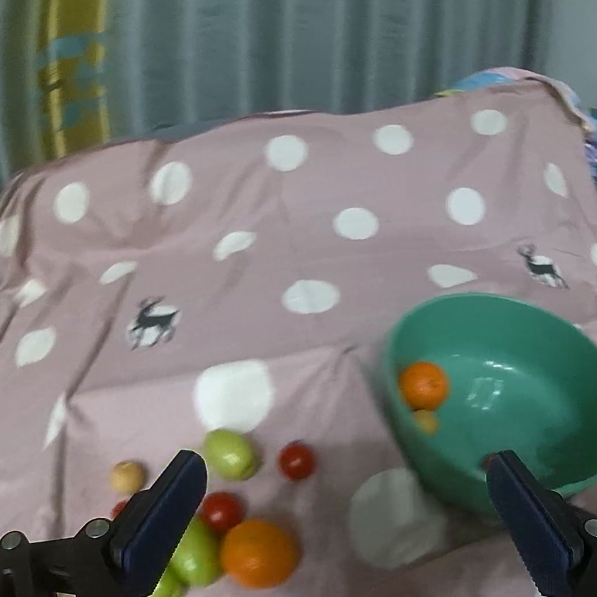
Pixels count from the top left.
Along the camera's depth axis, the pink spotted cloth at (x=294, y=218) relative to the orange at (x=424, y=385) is farther.
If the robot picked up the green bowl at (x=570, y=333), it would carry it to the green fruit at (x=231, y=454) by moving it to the left in the frame.
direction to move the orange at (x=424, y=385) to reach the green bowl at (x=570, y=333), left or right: right
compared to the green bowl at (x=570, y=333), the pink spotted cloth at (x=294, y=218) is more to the left in this shot.
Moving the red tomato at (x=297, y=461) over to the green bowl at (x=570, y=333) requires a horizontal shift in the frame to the right.
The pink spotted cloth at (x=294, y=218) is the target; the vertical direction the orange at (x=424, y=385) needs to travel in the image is up.
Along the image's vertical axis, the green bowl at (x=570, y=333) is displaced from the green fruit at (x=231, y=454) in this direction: up.
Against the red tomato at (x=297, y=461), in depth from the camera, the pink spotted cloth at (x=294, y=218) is farther.
